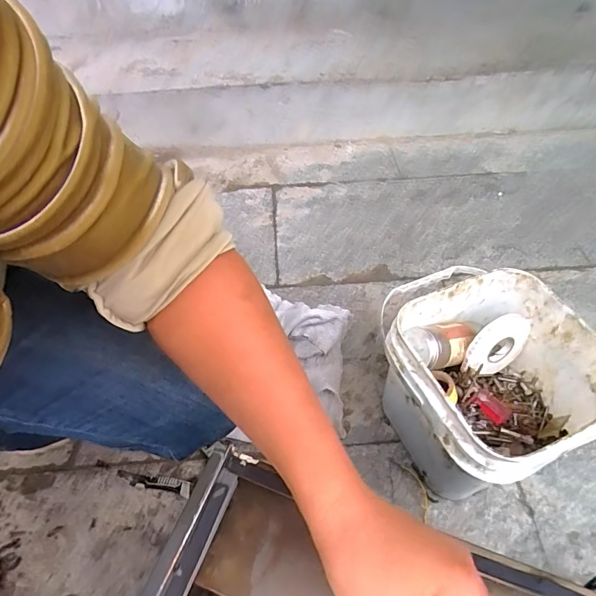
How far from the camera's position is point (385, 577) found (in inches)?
8.10

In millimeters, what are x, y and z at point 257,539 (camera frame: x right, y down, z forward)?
(-29, 175, 300)

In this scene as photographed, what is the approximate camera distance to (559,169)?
3.480 feet

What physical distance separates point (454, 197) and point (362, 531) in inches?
34.54

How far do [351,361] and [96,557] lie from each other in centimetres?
42.9

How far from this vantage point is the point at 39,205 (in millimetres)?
201

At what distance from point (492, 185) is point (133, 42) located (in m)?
1.000

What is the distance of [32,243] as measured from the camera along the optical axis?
0.699 feet

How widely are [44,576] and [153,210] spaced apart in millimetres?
507

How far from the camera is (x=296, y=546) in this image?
297 mm

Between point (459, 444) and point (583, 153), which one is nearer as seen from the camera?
point (459, 444)

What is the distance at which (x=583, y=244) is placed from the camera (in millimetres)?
867

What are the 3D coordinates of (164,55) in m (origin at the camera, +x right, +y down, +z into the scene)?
(-0.345, -0.625, 1.072)

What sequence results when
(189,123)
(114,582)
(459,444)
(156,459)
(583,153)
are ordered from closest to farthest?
(459,444)
(114,582)
(156,459)
(189,123)
(583,153)

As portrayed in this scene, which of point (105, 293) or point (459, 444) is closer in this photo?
point (105, 293)

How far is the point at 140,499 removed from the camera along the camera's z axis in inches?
21.52

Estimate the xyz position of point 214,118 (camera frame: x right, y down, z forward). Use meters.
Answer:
(-0.202, -0.438, 1.013)

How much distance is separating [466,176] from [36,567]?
1.088 metres

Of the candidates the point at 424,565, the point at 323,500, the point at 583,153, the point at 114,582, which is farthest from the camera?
the point at 583,153

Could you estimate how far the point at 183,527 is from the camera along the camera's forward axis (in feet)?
0.891

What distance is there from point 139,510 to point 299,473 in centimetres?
40.7

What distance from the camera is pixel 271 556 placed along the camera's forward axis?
294 millimetres

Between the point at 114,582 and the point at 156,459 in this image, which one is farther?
the point at 156,459
